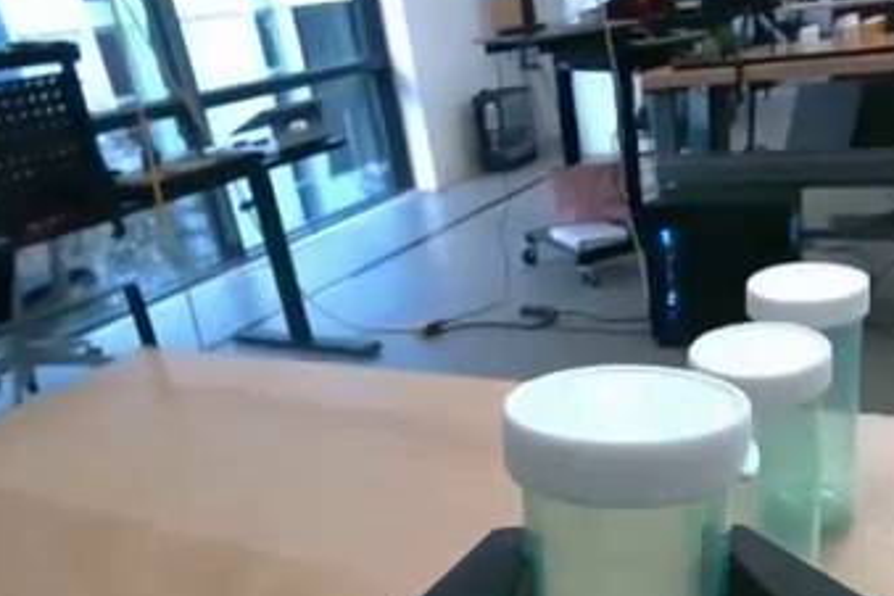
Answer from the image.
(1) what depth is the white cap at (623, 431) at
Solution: Roughly 8.8 centimeters
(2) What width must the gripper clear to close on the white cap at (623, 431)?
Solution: Roughly 2.6 centimeters
